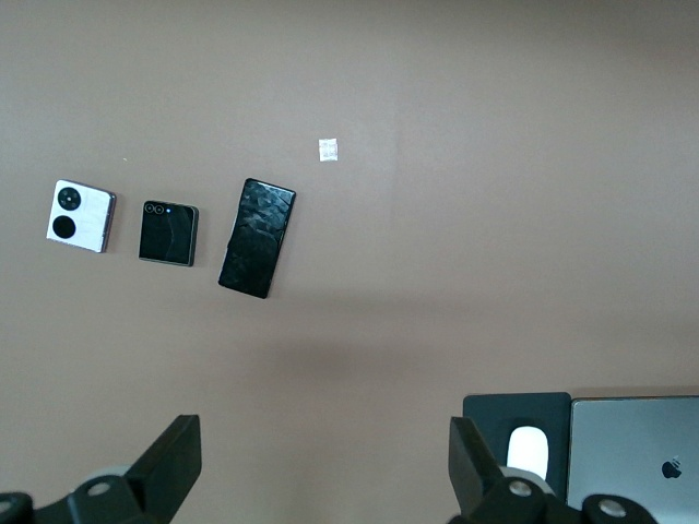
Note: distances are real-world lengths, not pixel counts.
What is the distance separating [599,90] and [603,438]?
1.646 feet

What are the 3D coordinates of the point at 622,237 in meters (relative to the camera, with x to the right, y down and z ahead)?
(0.382, -0.042, 0.596)

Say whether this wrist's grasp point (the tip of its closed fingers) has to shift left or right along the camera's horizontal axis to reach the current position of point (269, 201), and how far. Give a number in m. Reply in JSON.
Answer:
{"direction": "left", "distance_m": 0.104}

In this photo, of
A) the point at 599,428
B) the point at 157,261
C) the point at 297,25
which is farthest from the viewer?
the point at 599,428

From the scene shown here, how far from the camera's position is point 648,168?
22.89 inches

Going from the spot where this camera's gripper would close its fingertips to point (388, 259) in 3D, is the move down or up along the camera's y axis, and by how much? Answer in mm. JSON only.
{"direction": "up", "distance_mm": 73}

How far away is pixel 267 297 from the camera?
607 millimetres

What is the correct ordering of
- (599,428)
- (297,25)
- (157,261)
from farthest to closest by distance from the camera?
(599,428) > (157,261) > (297,25)

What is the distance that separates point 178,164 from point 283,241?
0.178 metres

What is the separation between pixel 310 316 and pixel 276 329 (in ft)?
0.174

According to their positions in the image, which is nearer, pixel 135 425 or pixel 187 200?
pixel 187 200

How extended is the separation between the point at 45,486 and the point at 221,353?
0.352m

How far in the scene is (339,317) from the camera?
61.1 centimetres

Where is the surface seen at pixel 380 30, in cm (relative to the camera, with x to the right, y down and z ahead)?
(3.6, -31.2, 55.4)

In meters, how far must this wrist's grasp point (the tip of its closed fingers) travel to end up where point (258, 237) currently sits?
0.450

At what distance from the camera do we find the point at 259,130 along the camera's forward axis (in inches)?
22.59

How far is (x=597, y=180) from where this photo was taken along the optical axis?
584 mm

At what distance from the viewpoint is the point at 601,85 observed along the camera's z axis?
565mm

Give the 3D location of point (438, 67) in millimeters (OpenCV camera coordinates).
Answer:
(114, -266, 561)

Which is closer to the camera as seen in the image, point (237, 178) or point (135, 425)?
point (237, 178)

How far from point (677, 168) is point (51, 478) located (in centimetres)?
102.4

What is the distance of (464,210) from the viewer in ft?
1.934

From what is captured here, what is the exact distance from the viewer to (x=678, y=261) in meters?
0.601

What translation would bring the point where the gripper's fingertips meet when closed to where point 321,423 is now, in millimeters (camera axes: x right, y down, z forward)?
(-37, 172, 469)

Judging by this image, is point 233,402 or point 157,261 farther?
point 233,402

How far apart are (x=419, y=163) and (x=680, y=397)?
0.520 meters

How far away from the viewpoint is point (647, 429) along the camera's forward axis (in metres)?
0.628
